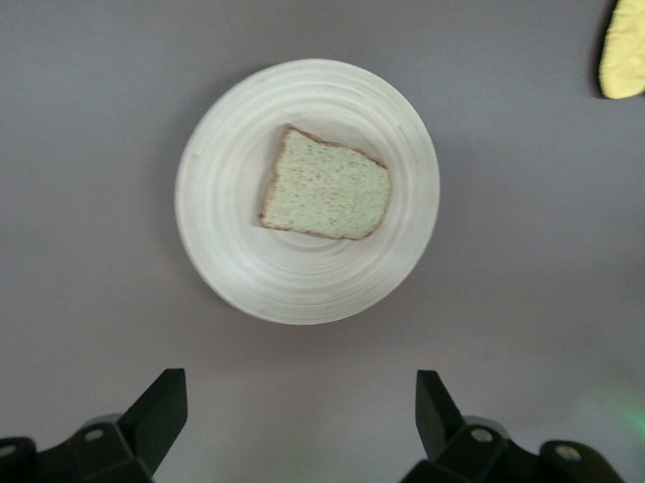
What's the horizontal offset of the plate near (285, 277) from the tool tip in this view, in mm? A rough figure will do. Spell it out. Forty millimetres left.
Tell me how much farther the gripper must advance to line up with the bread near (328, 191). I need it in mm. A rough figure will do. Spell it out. Two hundred ninety-six millimetres.
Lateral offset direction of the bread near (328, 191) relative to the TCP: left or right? Right.
